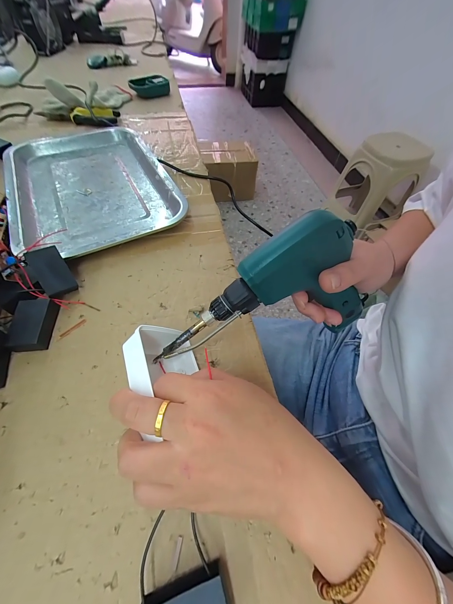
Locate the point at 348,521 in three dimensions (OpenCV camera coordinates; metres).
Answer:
(0.066, 0.118, 0.127)

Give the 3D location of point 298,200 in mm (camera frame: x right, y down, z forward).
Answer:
(541, -769, 1777)

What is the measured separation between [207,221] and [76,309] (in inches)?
7.77

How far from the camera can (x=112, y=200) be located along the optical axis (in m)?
0.343

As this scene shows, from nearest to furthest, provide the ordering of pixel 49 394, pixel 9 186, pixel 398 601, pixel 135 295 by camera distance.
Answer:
pixel 398 601
pixel 49 394
pixel 135 295
pixel 9 186

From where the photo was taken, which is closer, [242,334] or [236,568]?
[236,568]

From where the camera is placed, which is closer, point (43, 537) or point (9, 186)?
point (43, 537)

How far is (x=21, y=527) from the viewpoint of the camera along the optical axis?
15.6 cm

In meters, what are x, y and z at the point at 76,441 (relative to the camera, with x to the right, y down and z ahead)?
(-0.118, 0.109, 0.183)

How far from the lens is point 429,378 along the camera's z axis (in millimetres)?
177

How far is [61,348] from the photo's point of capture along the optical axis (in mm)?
223

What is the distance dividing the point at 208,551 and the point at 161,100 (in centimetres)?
79.7

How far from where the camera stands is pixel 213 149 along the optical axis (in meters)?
1.550

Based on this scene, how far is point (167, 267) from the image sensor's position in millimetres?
282

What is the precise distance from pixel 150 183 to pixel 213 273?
0.207 metres

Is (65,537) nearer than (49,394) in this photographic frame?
Yes

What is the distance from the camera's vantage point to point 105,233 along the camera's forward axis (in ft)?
1.007

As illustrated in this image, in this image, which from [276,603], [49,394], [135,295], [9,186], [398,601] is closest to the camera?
[398,601]

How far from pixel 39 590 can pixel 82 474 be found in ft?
0.185

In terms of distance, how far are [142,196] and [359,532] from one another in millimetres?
415

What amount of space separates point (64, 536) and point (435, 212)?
458 mm

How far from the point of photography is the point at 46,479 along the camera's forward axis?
0.558 ft

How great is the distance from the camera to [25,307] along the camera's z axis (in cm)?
22.4
